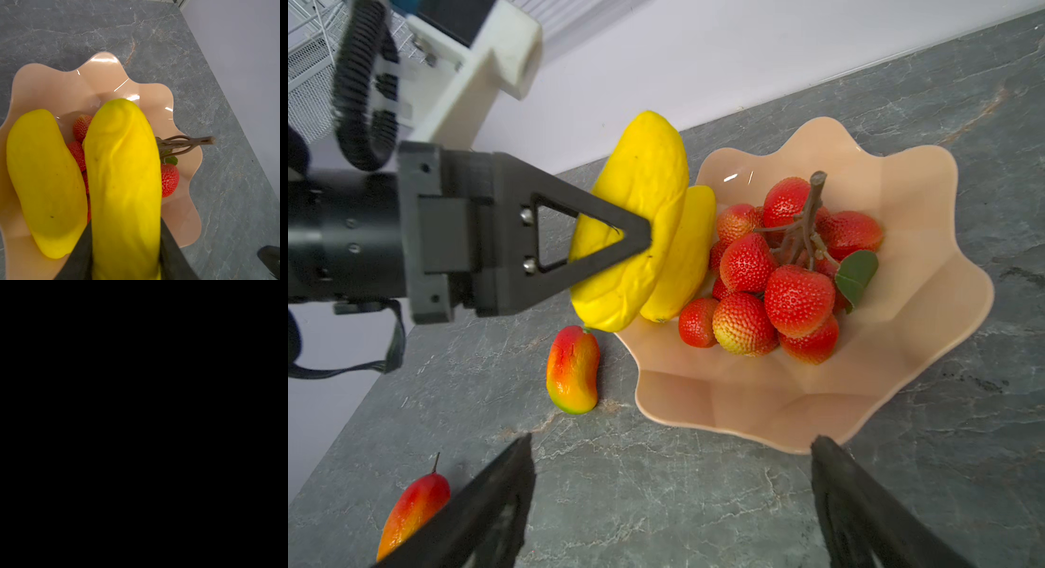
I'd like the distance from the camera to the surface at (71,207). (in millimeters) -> 126mm.
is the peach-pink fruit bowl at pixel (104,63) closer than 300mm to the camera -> Yes.
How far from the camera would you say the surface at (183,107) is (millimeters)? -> 352mm.
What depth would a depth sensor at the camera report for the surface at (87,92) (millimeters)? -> 205mm.
